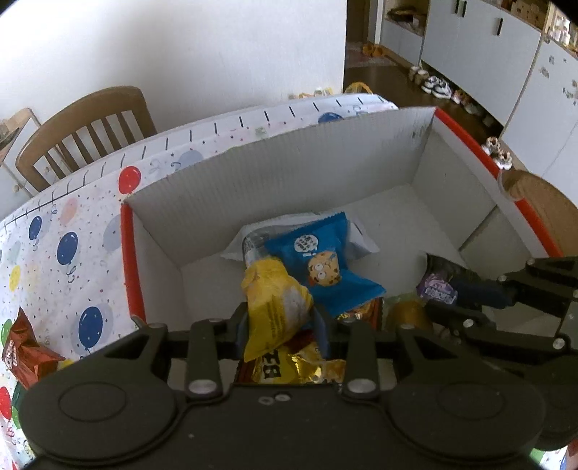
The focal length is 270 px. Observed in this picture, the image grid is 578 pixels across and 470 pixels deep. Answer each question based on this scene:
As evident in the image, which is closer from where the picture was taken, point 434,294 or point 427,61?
point 434,294

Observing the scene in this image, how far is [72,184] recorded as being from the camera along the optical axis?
320 mm

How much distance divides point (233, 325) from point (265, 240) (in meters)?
0.108

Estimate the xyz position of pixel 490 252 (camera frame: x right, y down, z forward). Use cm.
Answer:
(18.1, 0.5, 18.6)

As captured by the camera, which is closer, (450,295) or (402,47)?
(450,295)

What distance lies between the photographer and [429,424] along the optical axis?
4.3 cm

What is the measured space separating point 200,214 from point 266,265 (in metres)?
0.081

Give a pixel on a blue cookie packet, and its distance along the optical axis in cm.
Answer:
(321,260), 17.6 cm

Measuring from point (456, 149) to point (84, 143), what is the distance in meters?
0.809

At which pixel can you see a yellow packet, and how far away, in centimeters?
(275, 303), 13.1 centimeters

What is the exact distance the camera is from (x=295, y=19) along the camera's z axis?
698mm

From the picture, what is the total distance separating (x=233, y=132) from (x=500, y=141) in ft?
5.902

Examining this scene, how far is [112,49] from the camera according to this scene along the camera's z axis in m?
0.567

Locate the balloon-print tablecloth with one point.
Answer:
[79,225]

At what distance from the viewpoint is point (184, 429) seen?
0.045 m

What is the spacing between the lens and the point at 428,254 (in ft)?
0.692

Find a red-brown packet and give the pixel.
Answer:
(24, 354)

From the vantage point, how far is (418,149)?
0.753 ft

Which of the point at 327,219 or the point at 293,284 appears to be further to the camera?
the point at 327,219

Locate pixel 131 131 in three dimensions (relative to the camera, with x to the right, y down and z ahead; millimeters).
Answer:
(-394, -298, 567)

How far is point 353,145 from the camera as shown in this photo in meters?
0.202
